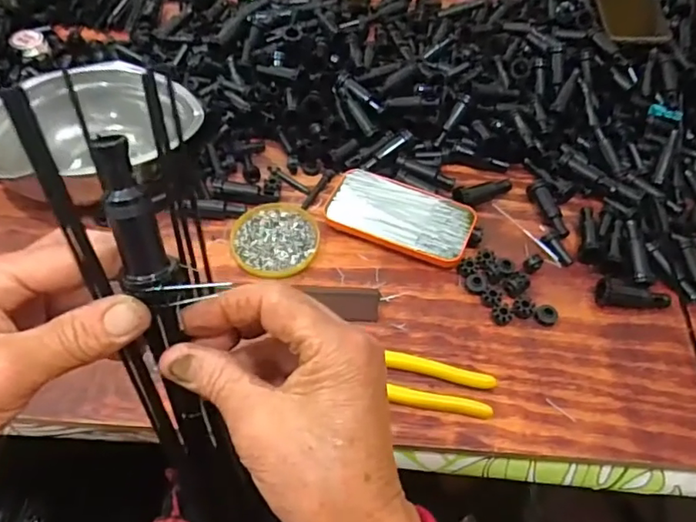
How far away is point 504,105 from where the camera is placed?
0.636 metres

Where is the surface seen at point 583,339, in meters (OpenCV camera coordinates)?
(0.215, 0.072, 0.496)

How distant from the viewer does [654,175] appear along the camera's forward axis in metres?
0.600

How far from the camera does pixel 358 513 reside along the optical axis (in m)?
0.220

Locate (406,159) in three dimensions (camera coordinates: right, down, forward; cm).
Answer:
(6.3, -10.9, 59.3)

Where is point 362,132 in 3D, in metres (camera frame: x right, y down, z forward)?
(0.016, -0.144, 0.619)

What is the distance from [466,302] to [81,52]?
0.564 metres

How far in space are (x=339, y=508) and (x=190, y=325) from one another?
10.3cm

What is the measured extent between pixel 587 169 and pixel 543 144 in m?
0.055

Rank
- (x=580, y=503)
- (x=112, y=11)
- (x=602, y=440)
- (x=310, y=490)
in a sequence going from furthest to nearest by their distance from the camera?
(x=580, y=503) > (x=112, y=11) > (x=602, y=440) > (x=310, y=490)

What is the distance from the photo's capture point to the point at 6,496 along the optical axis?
992 millimetres

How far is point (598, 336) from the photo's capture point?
0.497m

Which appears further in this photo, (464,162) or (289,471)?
(464,162)

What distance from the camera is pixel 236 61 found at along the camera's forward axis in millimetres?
653

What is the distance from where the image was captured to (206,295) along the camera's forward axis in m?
0.251

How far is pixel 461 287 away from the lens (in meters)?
0.521

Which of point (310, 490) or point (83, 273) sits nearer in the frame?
point (310, 490)

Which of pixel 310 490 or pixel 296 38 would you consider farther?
pixel 296 38

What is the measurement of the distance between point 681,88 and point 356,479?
658mm

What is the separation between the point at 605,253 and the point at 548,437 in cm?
20.6

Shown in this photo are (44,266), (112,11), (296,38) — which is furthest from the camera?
(112,11)

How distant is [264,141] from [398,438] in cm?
36.6

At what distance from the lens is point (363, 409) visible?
0.232 m
